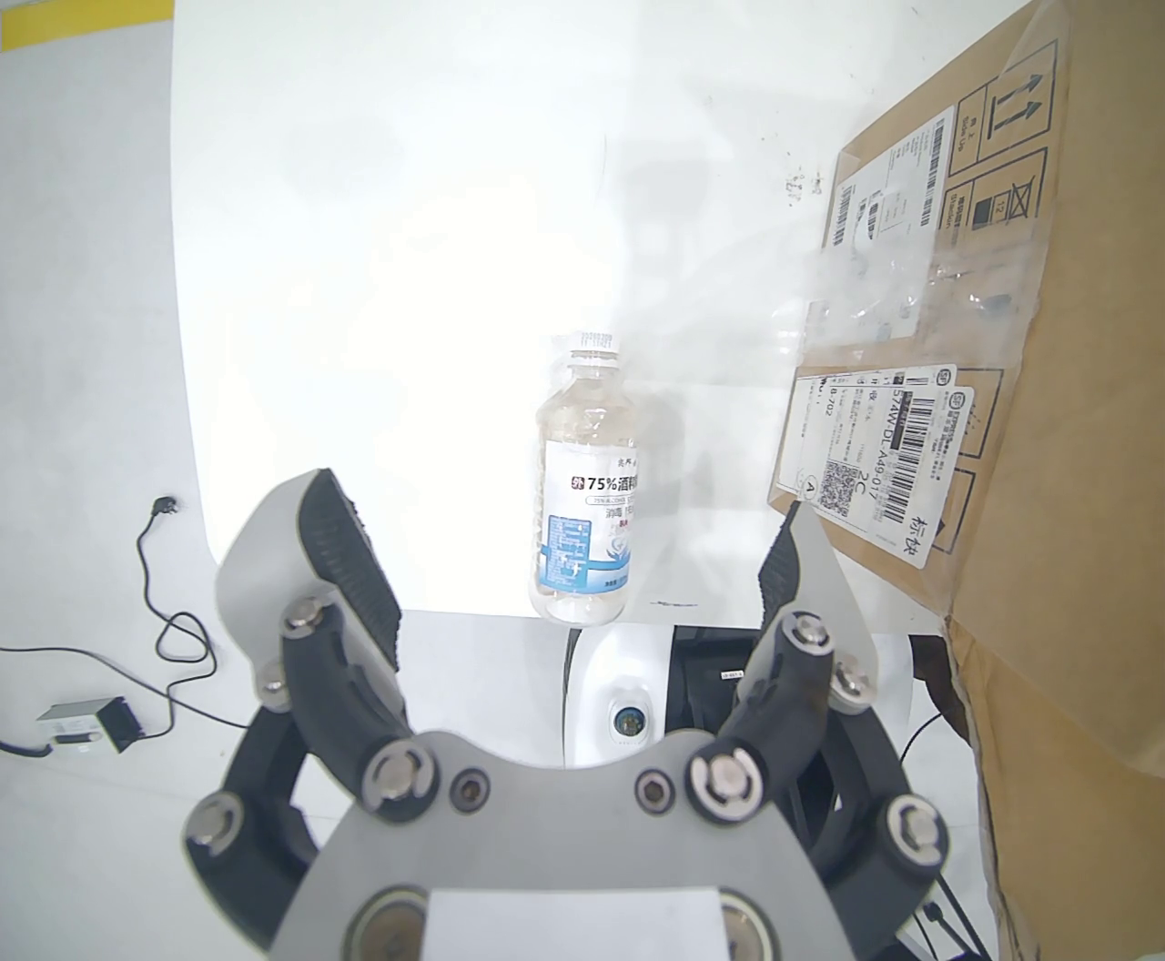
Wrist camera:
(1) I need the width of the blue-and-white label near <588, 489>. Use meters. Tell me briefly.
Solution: The blue-and-white label near <588, 489> is roughly 0.052 m across.
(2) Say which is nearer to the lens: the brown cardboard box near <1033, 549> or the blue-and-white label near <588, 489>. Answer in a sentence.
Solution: Looking at the brown cardboard box near <1033, 549> and the blue-and-white label near <588, 489>, the camera sits closer to the brown cardboard box.
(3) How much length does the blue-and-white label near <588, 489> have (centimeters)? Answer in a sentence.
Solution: Measured end to end, the blue-and-white label near <588, 489> is approximately 8.7 cm.
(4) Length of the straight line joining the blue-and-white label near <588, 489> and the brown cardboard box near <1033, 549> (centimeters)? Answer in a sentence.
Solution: The blue-and-white label near <588, 489> and the brown cardboard box near <1033, 549> sit about 18.2 cm from each other.
